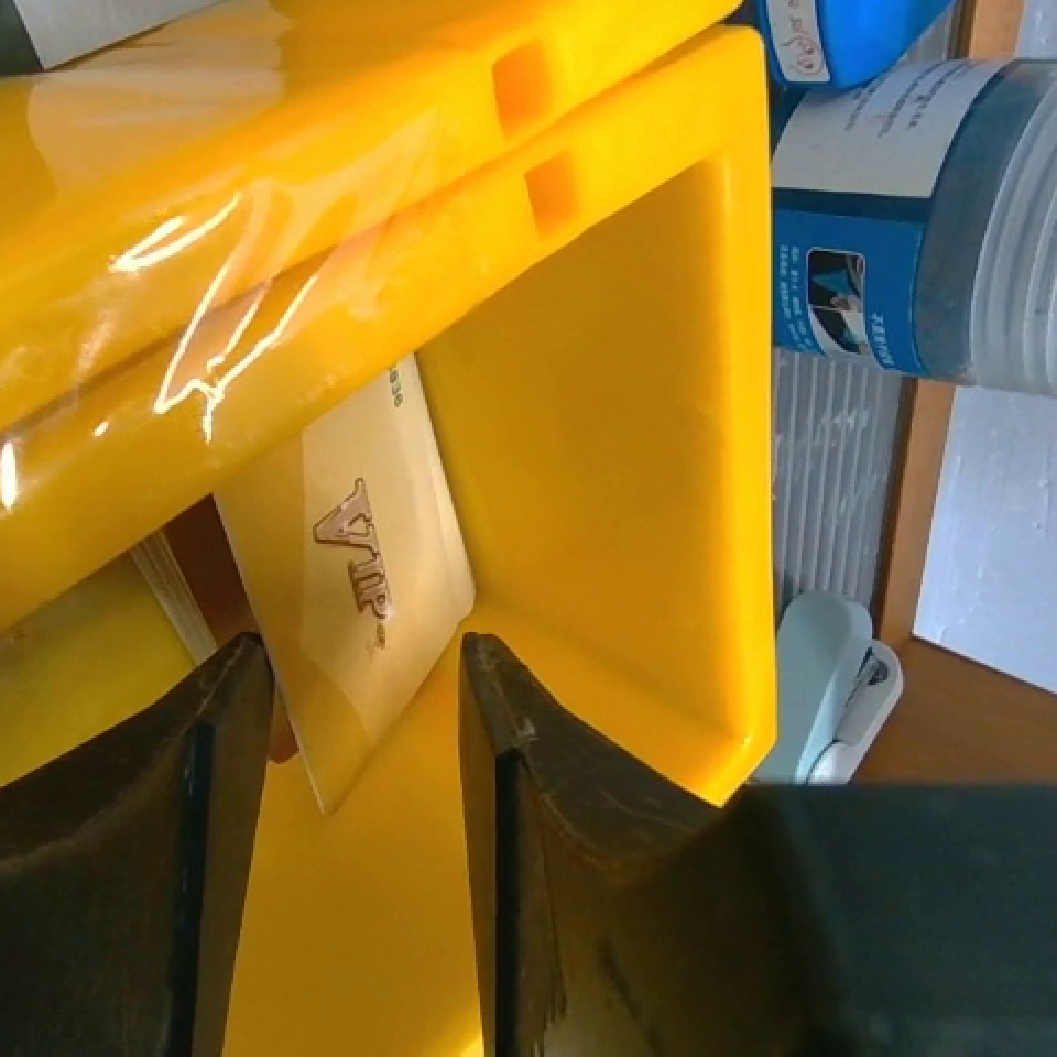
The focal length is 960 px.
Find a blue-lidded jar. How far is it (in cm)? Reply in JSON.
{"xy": [987, 181], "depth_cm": 17.3}
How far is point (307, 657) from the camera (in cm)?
15.3
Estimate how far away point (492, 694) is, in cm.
11.0
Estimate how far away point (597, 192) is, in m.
0.089
